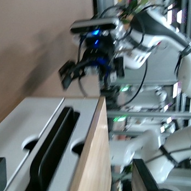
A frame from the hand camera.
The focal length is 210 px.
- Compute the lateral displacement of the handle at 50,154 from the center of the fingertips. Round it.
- left: 4 centimetres
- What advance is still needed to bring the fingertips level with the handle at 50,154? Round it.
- 14 centimetres
